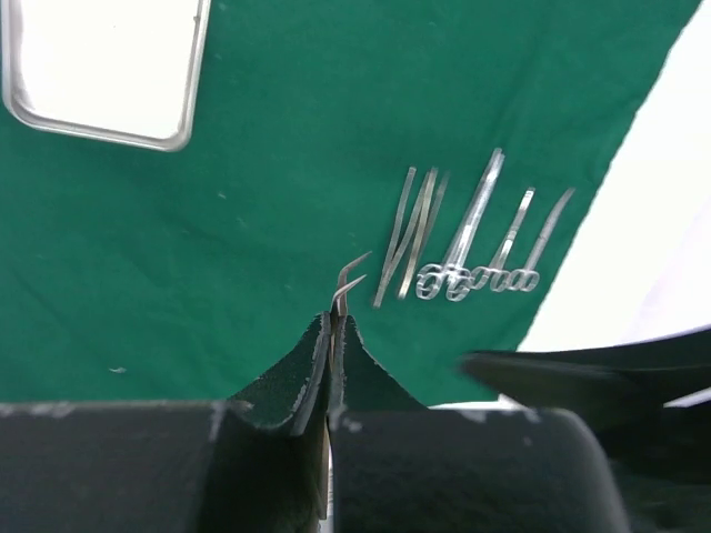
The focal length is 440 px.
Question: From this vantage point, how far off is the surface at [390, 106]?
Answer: 0.346 m

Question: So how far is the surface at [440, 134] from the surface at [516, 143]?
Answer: 0.098 m

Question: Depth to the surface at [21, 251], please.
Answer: 0.268 m

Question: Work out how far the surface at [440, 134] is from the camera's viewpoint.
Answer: 0.382 m

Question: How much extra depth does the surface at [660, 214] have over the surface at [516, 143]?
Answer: 0.206 m

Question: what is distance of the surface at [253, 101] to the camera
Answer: 0.295 m

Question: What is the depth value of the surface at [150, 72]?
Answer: 0.259 m

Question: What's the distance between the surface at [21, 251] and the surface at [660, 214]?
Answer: 0.758 m

